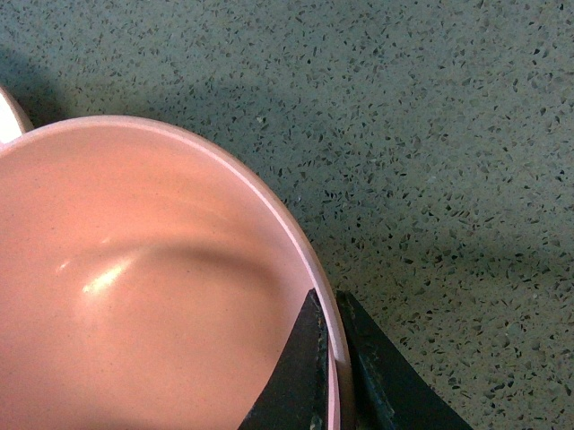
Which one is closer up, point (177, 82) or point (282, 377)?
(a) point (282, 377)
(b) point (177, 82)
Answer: a
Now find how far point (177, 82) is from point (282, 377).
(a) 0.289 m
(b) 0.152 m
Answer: b
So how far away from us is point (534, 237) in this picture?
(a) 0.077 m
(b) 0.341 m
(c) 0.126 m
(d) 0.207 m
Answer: c
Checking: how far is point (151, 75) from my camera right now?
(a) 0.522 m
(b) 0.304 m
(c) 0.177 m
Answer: c
